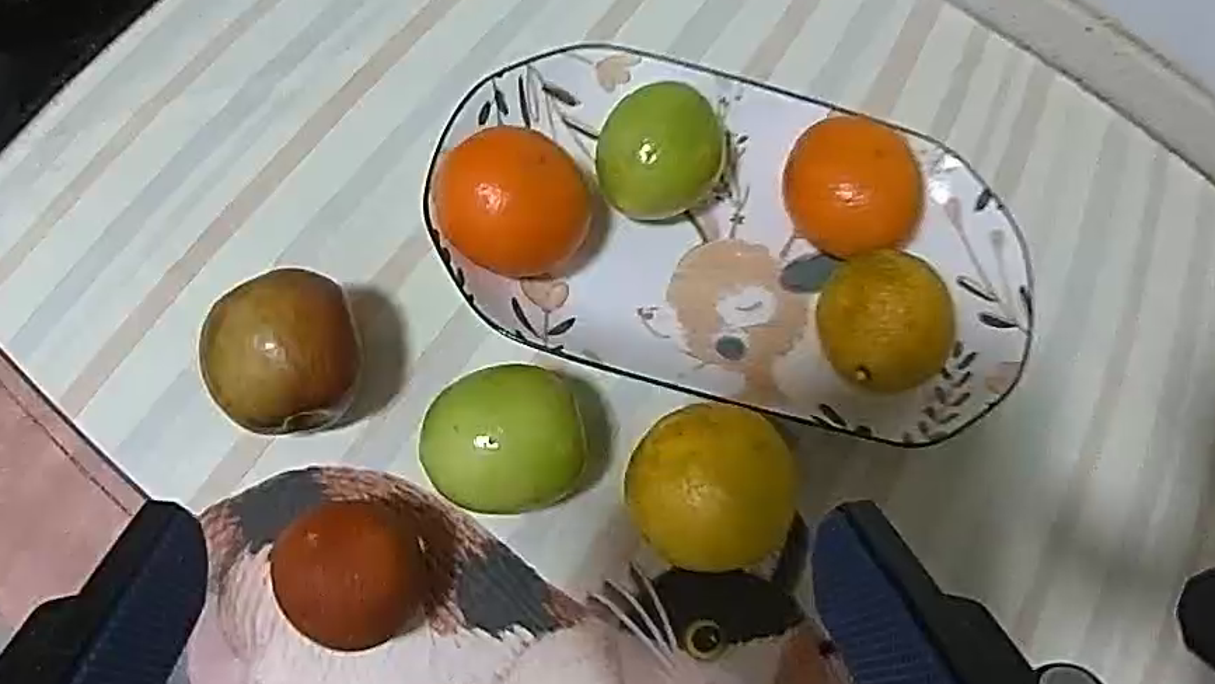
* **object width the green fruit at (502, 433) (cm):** 6
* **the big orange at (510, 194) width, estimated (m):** 0.06
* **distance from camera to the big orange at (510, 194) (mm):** 330
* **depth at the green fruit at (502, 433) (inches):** 12
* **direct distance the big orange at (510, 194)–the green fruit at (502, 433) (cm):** 9
